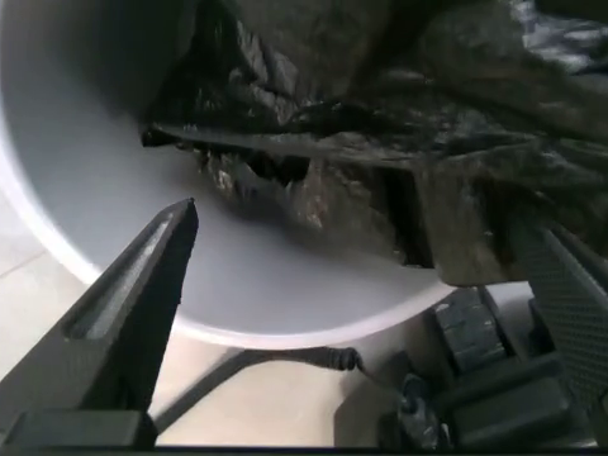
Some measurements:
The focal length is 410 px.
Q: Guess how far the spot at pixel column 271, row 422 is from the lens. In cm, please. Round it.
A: 69cm
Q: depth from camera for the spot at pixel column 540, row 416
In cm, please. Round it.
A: 34cm
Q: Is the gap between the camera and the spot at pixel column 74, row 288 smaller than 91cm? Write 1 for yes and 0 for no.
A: 1
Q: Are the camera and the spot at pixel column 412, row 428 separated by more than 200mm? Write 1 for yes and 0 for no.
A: 1
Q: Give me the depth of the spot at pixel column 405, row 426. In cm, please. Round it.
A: 36cm
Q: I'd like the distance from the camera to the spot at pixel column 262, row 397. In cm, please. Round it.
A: 66cm
